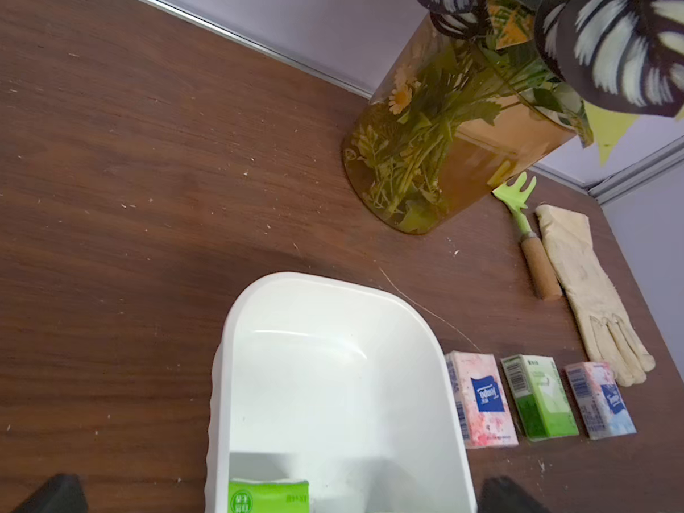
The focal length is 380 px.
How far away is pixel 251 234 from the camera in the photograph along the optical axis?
0.318 m

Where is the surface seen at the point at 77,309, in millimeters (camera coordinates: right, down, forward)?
(-167, 32, 219)

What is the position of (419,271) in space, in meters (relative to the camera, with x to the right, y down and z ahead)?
(0.079, 0.016, 0.424)

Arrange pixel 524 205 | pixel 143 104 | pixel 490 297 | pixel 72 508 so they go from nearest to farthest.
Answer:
pixel 72 508 → pixel 143 104 → pixel 490 297 → pixel 524 205

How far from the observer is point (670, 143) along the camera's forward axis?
736 millimetres

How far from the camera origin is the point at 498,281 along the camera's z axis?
1.633 ft

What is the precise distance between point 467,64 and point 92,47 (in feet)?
1.022

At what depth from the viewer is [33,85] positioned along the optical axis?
26.5cm

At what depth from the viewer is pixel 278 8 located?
42.2 centimetres

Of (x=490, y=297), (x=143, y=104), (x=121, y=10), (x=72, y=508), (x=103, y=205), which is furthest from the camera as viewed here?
(x=490, y=297)

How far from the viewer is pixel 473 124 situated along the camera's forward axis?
331mm

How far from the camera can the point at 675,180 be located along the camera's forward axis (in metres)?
0.737

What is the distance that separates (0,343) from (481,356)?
36.8 centimetres

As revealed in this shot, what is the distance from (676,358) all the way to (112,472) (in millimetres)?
820

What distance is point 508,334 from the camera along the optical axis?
0.462m

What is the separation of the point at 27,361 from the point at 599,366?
1.820 ft

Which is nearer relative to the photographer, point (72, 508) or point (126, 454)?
point (72, 508)

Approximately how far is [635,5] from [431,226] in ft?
0.838

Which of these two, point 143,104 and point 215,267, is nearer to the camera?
point 215,267

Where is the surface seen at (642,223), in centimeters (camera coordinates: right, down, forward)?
(52.2, -5.3, 75.9)

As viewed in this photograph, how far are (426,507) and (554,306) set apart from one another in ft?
1.201

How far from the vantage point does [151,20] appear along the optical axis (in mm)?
363

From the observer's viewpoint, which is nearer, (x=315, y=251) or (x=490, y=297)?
(x=315, y=251)
